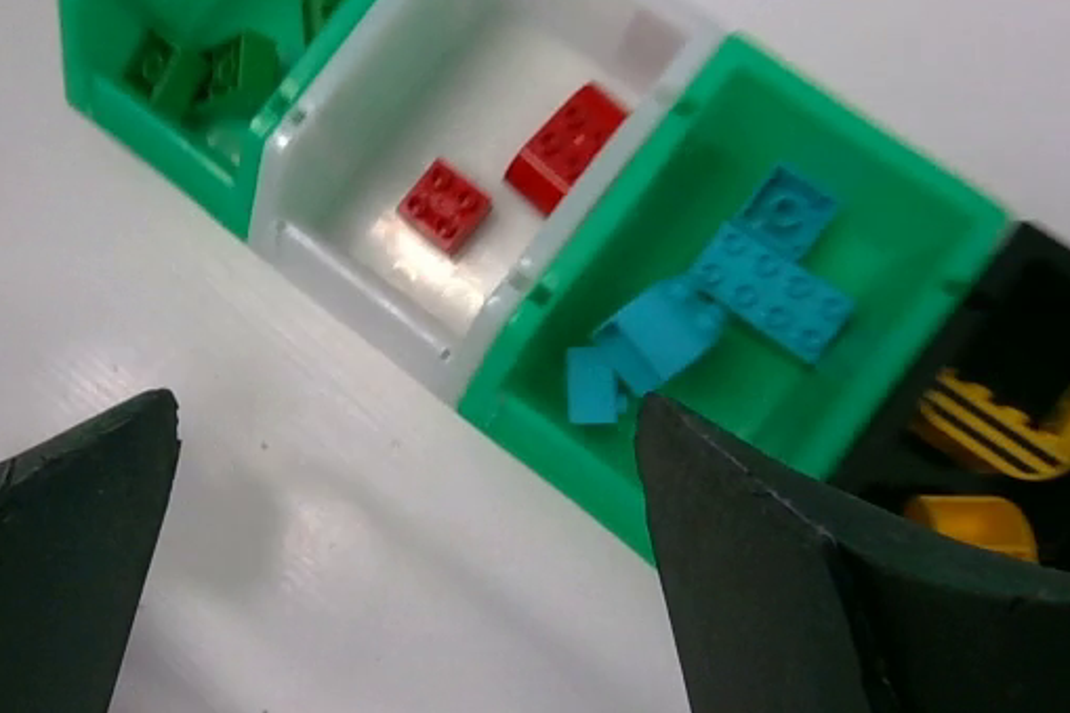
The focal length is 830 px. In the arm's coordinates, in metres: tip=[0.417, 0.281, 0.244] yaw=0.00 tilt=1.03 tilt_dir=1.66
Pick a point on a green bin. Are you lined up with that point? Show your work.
Green bin: pixel (553, 423)
Going straight down, the gripper lands at: (496, 423)
Offset right in the picture: about 0.023 m
Offset up in the picture: about 0.000 m
Picture right, in the arm's axes = (cos(yaw), sin(yaw)) = (cos(0.00), sin(0.00)) = (1.000, 0.000)
Picture up, in the arm's axes = (-sin(yaw), cos(yaw)) = (0.000, 1.000)
Move = offset right * picture right + offset up * picture up = 0.023 * (1.000, 0.000) + 0.000 * (0.000, 1.000) = (0.023, 0.000) m
New position = tip + move = (0.417, 0.281) + (0.023, 0.000) = (0.440, 0.281) m
Length of the move = sqrt(0.023^2 + 0.000^2) = 0.023 m
Lined up (within 0.02 m)? 0.023 >= 0.02, so no
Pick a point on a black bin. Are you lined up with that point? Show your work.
Black bin: pixel (1026, 282)
Going straight down, the gripper lands at: (496, 423)
Offset right in the picture: about 0.196 m
Offset up in the picture: about 0.050 m
Picture right, in the arm's axes = (cos(yaw), sin(yaw)) = (cos(0.00), sin(0.00)) = (1.000, 0.000)
Picture up, in the arm's axes = (-sin(yaw), cos(yaw)) = (0.000, 1.000)
Move = offset right * picture right + offset up * picture up = 0.196 * (1.000, 0.000) + 0.050 * (0.000, 1.000) = (0.196, 0.050) m
New position = tip + move = (0.417, 0.281) + (0.196, 0.050) = (0.613, 0.331) m
Length of the move = sqrt(0.196^2 + 0.050^2) = 0.202 m
Lined up (within 0.02 m)? 0.202 >= 0.02, so no
